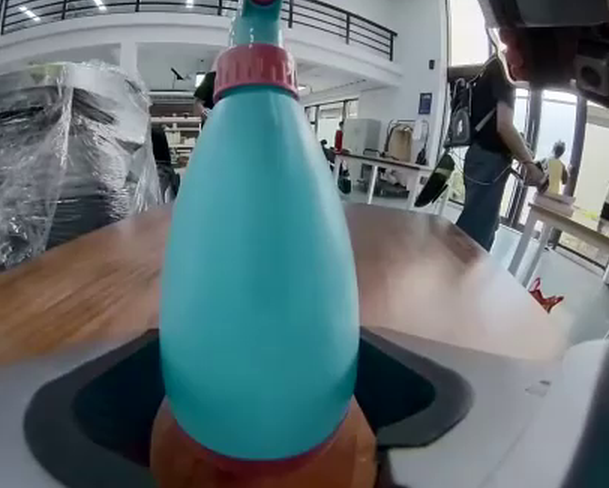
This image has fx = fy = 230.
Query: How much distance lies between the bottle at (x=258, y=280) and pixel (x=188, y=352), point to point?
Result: 1.3 inches.
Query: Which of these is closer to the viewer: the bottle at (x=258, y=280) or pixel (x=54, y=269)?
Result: The bottle at (x=258, y=280).
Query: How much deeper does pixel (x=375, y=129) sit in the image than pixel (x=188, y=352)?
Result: 170.0 inches.
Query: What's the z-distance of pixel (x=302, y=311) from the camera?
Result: 2.5 inches.
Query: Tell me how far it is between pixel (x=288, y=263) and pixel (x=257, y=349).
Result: 1.0 inches.
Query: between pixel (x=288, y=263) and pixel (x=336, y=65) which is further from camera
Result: Pixel (x=336, y=65).
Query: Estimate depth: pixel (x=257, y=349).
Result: 2.4 inches.
